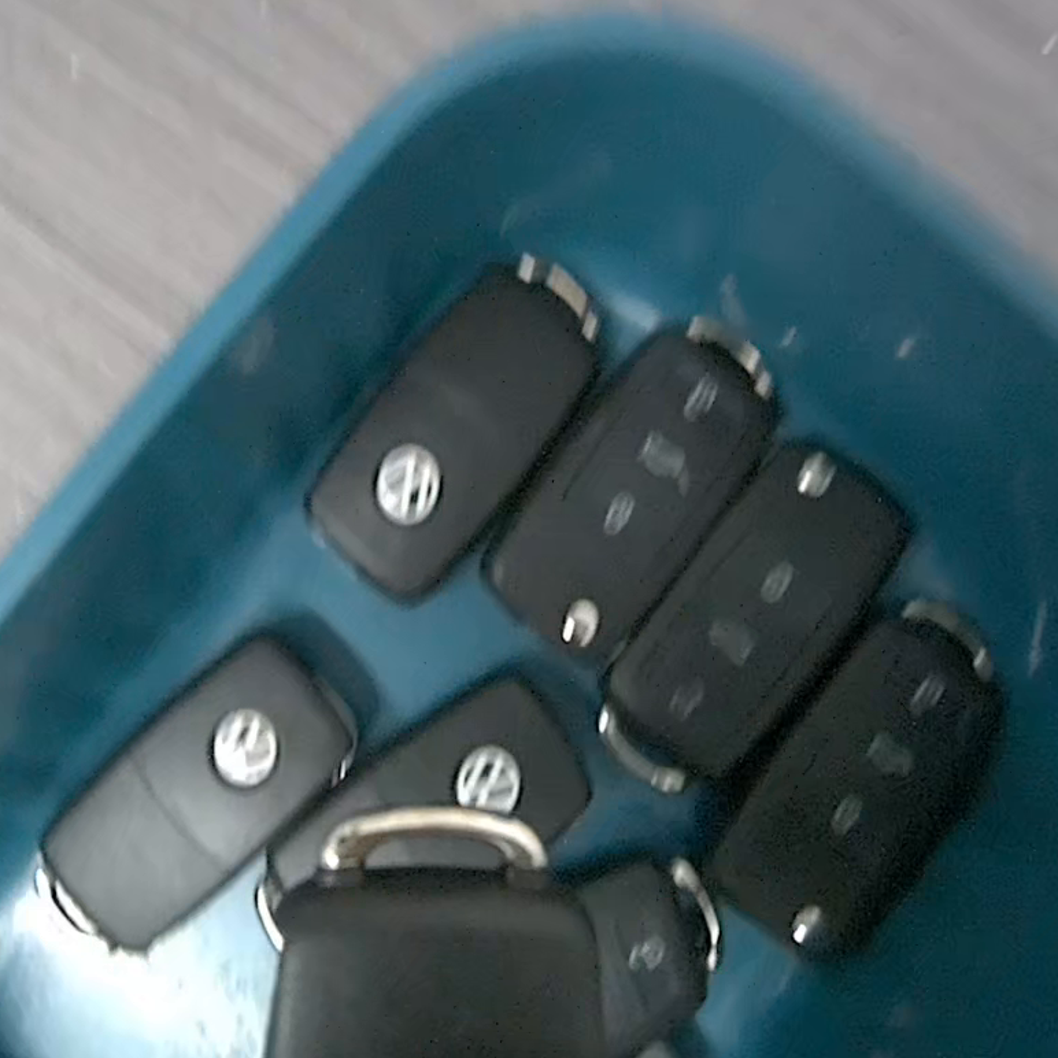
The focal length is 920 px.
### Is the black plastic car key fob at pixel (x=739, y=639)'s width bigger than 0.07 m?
no

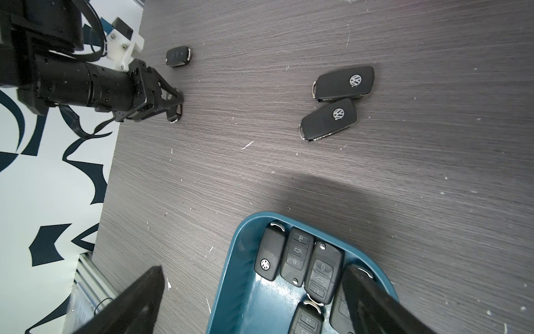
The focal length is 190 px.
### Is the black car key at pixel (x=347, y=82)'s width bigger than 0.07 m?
no

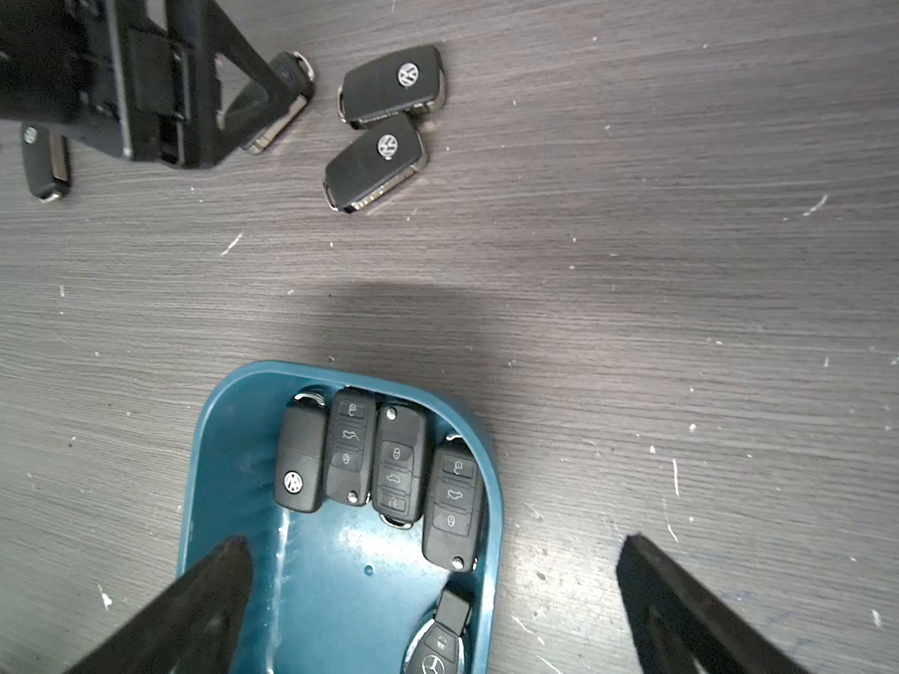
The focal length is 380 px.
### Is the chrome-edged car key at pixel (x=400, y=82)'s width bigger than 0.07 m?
no

